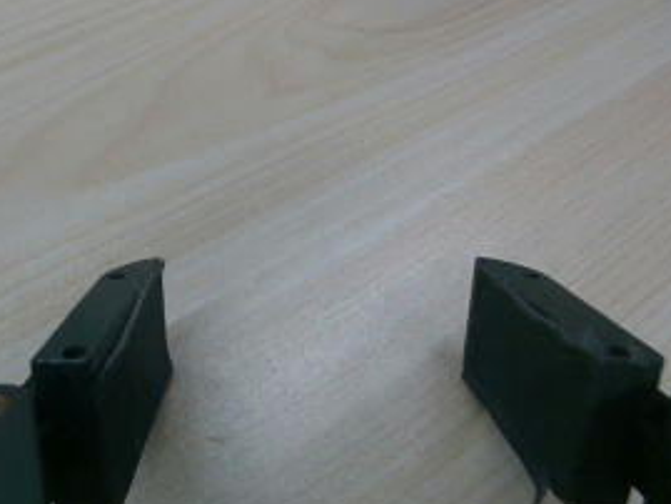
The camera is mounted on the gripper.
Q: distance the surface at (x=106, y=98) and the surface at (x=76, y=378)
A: The distance is about 10.5 centimetres.
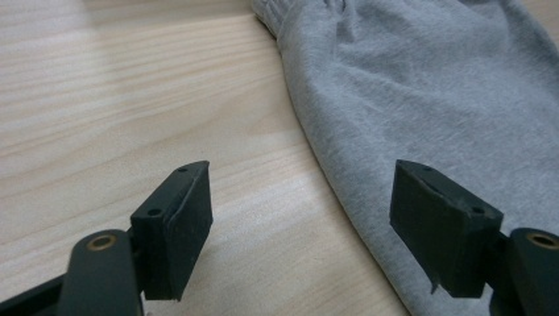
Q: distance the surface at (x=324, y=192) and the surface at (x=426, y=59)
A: The distance is about 10.6 centimetres.
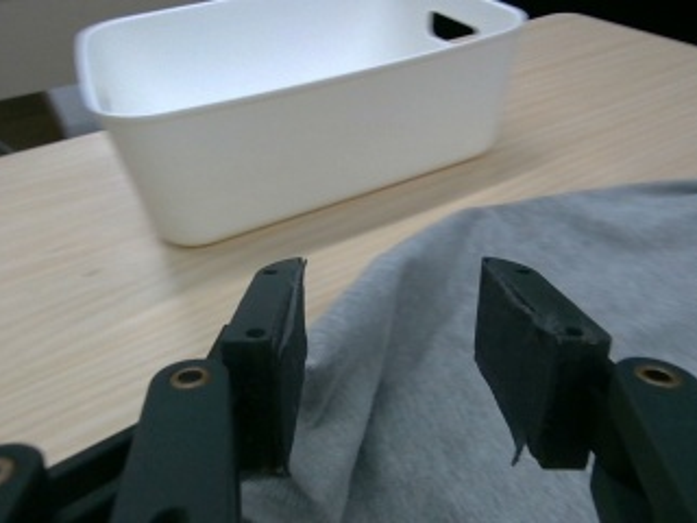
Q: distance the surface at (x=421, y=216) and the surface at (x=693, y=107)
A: The distance is about 29.2 centimetres.
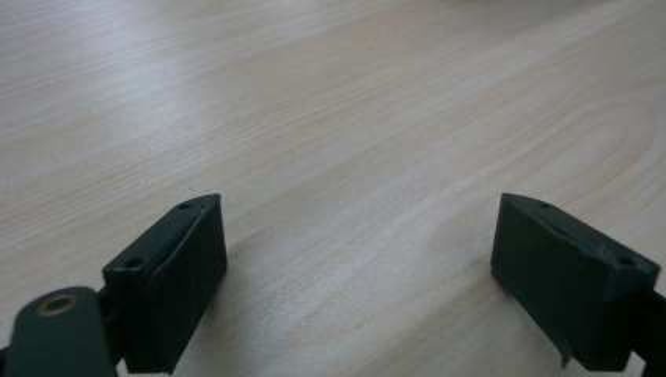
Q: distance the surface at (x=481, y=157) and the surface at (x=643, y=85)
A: The distance is about 9.6 centimetres.
